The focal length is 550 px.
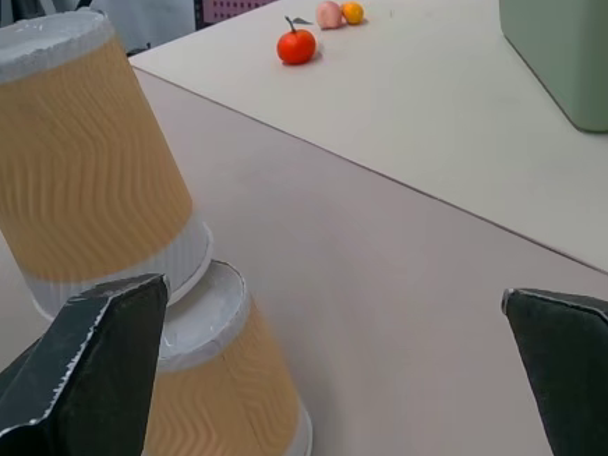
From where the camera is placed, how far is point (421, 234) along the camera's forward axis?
0.34 m

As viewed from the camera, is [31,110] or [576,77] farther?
[576,77]

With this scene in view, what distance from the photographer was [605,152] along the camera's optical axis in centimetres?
38.7

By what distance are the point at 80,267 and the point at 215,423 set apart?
0.07 meters

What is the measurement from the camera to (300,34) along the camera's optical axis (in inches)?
24.38

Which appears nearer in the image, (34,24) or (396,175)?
(34,24)

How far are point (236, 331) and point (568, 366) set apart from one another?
12.1cm

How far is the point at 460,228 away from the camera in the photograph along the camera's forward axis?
0.34 metres

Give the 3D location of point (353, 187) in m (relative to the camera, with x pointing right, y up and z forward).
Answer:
(0.036, 0.029, 0.403)

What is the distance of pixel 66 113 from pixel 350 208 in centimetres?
25.2

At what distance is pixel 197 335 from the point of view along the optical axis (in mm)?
179

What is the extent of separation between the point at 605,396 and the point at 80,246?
0.14m

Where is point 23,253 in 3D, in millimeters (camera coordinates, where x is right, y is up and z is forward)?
(-85, -8, 164)

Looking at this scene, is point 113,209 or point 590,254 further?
point 590,254

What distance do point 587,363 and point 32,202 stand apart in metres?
0.14

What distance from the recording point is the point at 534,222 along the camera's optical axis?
1.100ft

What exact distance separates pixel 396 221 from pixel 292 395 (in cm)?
17.2

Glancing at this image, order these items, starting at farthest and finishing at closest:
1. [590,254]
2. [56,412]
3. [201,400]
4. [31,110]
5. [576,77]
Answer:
[576,77] > [590,254] > [201,400] > [31,110] > [56,412]

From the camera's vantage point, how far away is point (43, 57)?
0.466 feet

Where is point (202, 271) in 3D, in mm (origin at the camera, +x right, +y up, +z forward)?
(-35, -15, 188)

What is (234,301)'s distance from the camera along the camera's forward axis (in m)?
0.19

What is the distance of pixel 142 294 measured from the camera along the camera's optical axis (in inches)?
3.42

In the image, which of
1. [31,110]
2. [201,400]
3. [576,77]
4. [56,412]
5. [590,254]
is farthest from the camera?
[576,77]
